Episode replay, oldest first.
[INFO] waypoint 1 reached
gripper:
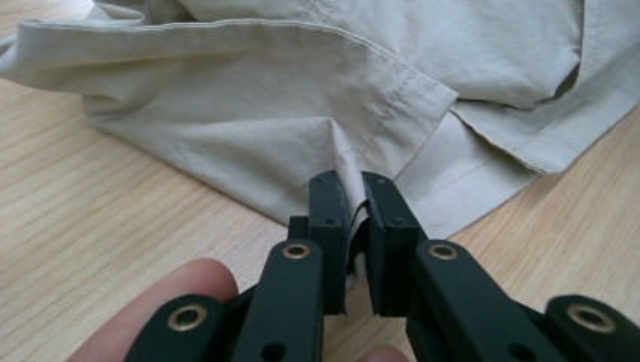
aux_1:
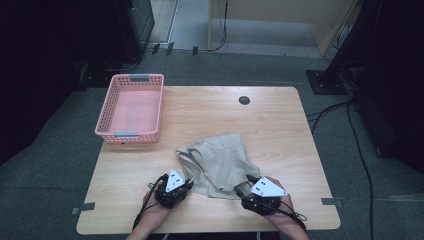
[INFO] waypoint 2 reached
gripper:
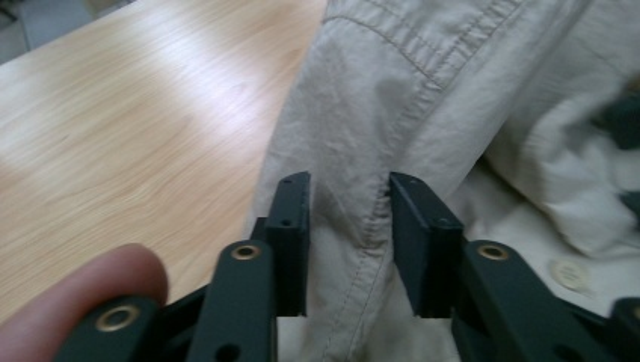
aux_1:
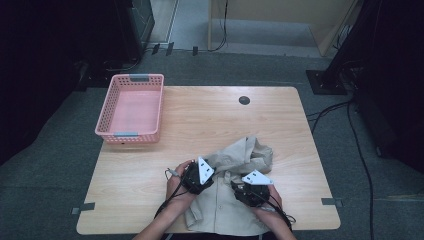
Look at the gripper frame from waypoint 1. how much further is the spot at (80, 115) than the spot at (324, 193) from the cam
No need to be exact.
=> 5 centimeters
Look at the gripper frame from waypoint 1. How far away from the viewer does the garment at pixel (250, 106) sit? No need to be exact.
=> 11 centimeters
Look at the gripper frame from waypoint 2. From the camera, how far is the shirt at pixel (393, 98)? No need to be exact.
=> 10 centimeters
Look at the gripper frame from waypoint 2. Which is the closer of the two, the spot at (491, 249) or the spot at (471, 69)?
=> the spot at (491, 249)
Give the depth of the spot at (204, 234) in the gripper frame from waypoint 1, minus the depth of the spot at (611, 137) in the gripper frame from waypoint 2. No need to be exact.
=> -3 centimeters
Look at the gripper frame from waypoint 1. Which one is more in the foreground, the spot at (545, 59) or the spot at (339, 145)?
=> the spot at (339, 145)
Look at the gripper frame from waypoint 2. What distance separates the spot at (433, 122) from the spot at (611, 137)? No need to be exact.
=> 10 centimeters
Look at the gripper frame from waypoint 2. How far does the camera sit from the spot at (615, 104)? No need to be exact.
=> 14 centimeters
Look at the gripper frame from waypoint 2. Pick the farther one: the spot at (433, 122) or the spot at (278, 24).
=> the spot at (278, 24)
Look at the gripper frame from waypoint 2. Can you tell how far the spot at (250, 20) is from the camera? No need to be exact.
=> 28 centimeters
